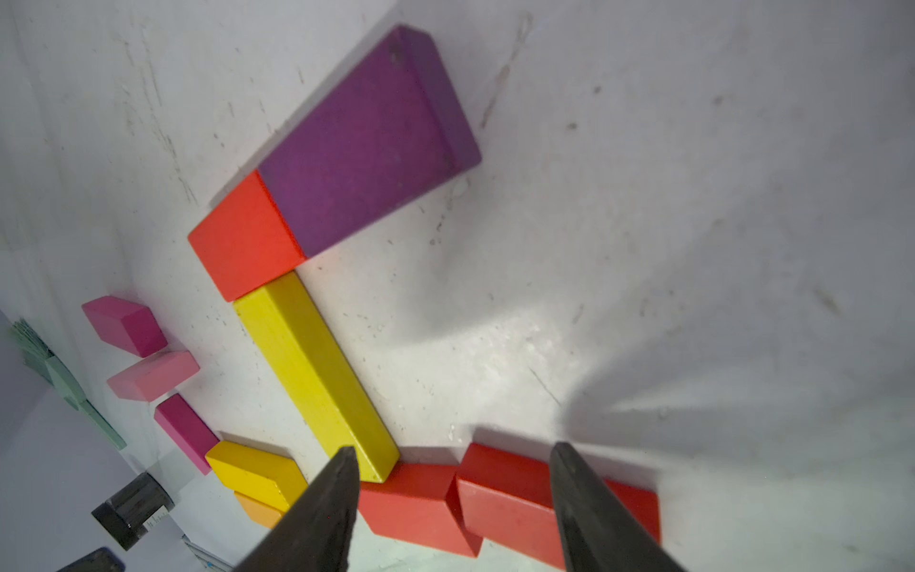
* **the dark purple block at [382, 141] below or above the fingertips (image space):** above
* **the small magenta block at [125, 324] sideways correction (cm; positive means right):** -20
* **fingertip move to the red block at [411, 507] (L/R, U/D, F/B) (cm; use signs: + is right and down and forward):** (-2, +5, +2)
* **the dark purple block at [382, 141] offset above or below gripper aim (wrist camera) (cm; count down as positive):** -8
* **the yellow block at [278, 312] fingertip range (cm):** 8
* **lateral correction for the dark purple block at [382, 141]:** left
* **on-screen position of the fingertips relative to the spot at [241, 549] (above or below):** above
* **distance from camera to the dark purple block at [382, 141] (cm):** 7
